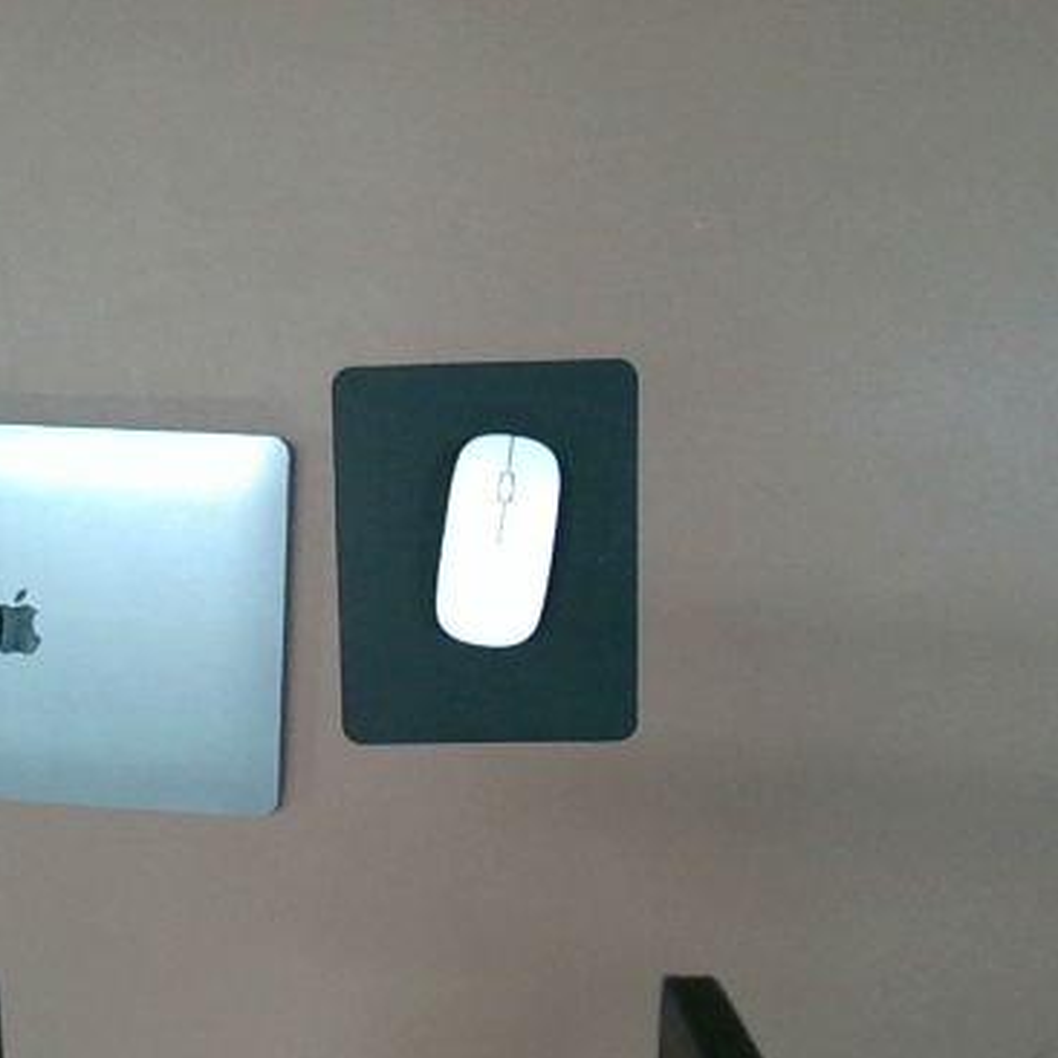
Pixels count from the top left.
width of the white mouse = 0.059 m
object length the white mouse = 0.113 m
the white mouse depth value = 0.586 m
